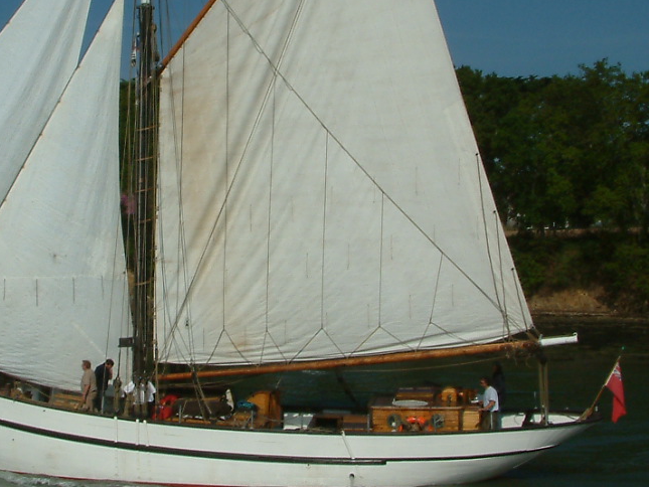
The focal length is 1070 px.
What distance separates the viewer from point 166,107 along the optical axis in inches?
846

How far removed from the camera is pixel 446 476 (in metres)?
21.0

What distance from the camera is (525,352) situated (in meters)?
21.5

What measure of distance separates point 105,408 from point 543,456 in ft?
34.1

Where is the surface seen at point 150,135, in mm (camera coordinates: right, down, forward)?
(-3606, -2241, 21842)

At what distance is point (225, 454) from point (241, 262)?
3877mm

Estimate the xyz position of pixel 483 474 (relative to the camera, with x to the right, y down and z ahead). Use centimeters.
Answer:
(312, 454, 2140)

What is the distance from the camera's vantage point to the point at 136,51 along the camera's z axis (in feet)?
72.2

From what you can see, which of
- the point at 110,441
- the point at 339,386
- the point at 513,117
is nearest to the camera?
the point at 110,441

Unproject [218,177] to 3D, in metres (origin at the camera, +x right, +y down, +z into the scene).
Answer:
(-2.15, -1.34, 21.58)

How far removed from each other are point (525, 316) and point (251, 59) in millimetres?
7600

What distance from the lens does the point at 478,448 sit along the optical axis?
20.7m

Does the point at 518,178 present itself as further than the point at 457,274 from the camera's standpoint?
Yes

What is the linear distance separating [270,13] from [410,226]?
508cm

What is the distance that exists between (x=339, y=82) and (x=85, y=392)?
313 inches

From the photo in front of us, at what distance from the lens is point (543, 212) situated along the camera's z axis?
65.7 meters

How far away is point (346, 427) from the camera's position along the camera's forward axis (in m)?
21.2

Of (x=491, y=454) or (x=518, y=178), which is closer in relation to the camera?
(x=491, y=454)

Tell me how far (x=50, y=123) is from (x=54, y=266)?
2841 millimetres

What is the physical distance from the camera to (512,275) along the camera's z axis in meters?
21.6

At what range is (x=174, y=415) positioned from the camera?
20981 mm

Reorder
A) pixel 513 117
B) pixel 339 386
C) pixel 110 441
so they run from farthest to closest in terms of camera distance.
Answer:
1. pixel 513 117
2. pixel 339 386
3. pixel 110 441

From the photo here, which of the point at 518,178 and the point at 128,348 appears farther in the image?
the point at 518,178
